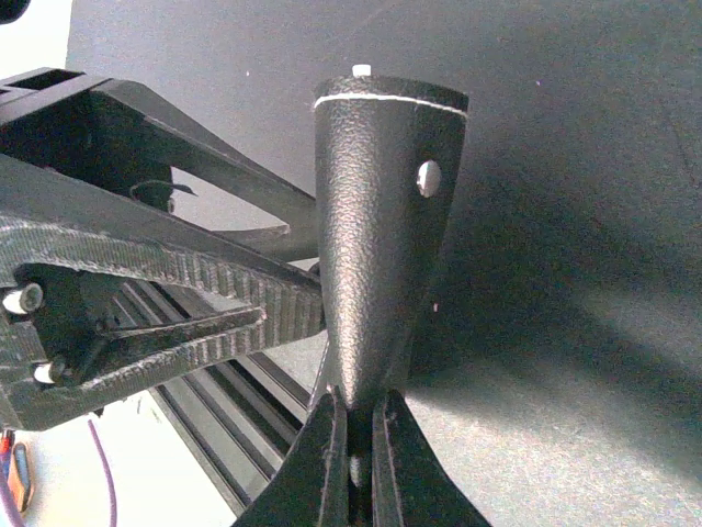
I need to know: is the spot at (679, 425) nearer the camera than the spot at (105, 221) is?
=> no
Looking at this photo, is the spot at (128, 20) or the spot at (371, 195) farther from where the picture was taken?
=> the spot at (128, 20)
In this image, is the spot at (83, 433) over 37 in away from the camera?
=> no
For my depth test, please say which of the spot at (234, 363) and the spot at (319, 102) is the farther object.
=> the spot at (234, 363)
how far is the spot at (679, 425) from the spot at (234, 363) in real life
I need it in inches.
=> 8.6 in
